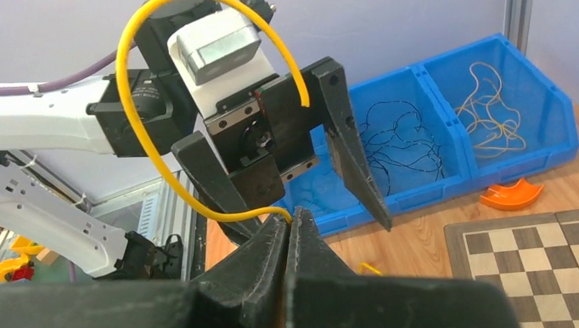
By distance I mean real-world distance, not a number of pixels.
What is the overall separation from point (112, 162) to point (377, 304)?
90.1 cm

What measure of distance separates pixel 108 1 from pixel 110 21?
34 millimetres

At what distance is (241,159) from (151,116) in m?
0.10

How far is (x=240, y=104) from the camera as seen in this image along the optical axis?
0.813 ft

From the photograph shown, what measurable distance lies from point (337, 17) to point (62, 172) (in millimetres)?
689

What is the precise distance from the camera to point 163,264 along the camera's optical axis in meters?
0.68

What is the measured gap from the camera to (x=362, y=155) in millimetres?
261

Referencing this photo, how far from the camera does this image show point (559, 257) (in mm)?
439

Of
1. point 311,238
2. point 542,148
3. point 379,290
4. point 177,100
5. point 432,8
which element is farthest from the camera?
point 432,8

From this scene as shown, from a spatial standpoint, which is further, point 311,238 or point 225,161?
point 225,161

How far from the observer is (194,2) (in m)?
0.25

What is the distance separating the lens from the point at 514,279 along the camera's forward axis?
44.2 cm

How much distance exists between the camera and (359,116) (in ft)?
2.32

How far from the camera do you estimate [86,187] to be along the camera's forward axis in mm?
879

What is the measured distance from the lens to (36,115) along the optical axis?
325 millimetres

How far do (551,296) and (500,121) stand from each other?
31.9 cm

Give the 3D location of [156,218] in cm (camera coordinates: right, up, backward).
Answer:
(-28.4, -11.8, -78.6)

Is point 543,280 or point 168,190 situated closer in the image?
point 543,280

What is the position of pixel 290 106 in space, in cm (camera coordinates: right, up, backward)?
(0.1, 4.0, -25.8)

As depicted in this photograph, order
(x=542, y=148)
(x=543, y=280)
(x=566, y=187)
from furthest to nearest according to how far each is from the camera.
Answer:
(x=542, y=148), (x=566, y=187), (x=543, y=280)

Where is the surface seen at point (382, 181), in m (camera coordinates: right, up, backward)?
(0.164, -0.031, -0.634)

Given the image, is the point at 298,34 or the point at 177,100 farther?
the point at 298,34

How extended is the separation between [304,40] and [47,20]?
42.8cm
